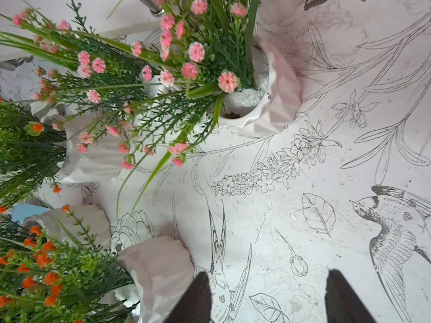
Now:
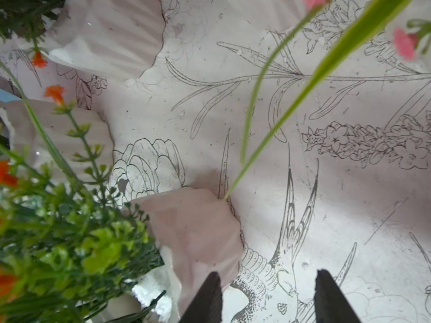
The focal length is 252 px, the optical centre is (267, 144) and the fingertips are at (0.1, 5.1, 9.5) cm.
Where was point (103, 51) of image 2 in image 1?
[91, 170]
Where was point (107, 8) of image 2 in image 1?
[90, 147]
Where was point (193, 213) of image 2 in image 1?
[152, 249]
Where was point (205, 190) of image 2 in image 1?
[165, 236]
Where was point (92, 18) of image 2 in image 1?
[82, 156]
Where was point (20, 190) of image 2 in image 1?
[58, 251]
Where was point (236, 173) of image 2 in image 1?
[181, 220]
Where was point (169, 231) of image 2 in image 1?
[135, 262]
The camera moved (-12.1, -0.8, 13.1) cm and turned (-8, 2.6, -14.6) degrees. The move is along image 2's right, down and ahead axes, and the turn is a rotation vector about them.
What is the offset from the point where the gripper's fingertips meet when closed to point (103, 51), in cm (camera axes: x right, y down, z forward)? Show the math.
In image 1: (91, 170)
Lens distortion: small, but non-square pixels can throw off triangulation
Depth ~ 20.4 cm
Right of the camera ~ -13.3 cm
Down from the camera ~ -7.0 cm
From the fingertips = (right, down, depth) - fingertips = (-13.3, -7.0, 20.4) - (0.1, 5.1, 9.5) = (-13.4, -12.1, 10.9) cm
Is that point where the fingertips would close? no
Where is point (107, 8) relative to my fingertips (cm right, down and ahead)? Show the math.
In image 1: (90, 147)
Lens distortion: small, but non-square pixels can throw off triangulation
Depth ~ 19.0 cm
Right of the camera ~ -12.1 cm
Down from the camera ~ -9.5 cm
From the fingertips = (right, down, depth) - fingertips = (-12.1, -9.5, 19.0) - (0.1, 5.1, 9.5) = (-12.2, -14.6, 9.5) cm
Is that point where the fingertips would close? no
